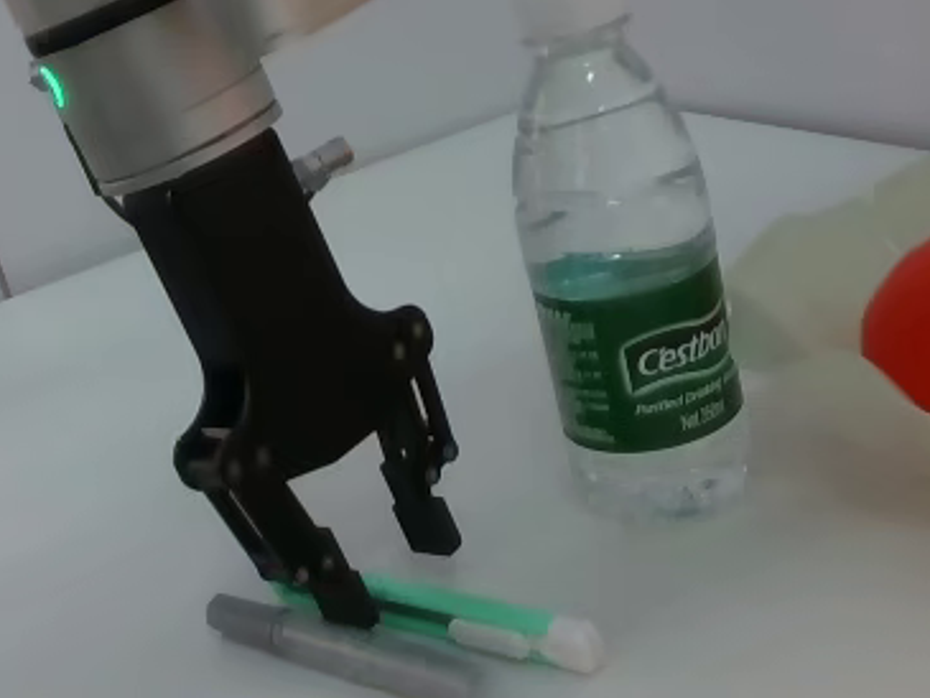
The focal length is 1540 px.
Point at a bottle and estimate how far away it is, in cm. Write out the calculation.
Position in the image: (612, 215)
Endpoints: (526, 259), (711, 224)
Size in the image = √((711 − 526)² + (259 − 224)²) = 188 px
Real size ≈ 5.7 cm
Depth = focal length × real size / size in the image = 1540 × 5.7 / 188 = 46.7 cm
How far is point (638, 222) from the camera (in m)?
0.462
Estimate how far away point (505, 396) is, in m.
0.625
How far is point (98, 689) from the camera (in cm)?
49.2
